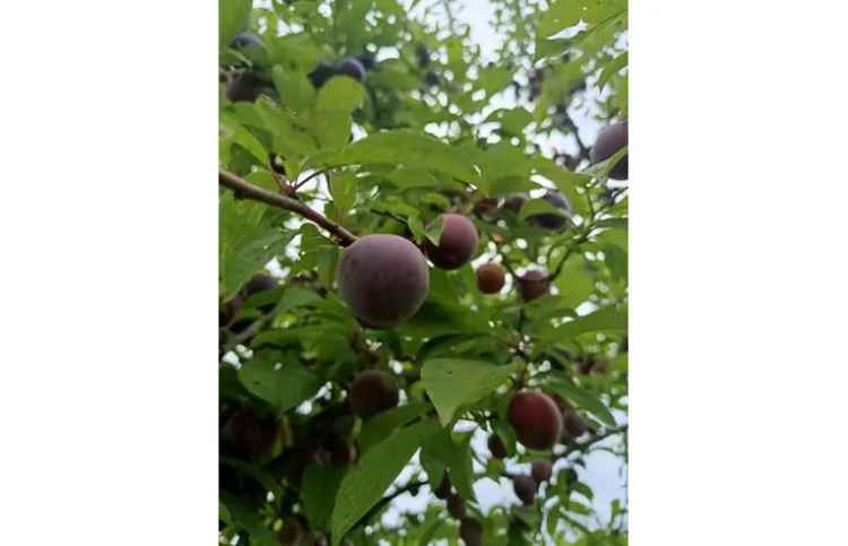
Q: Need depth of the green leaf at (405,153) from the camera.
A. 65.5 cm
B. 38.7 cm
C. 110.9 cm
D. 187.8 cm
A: A
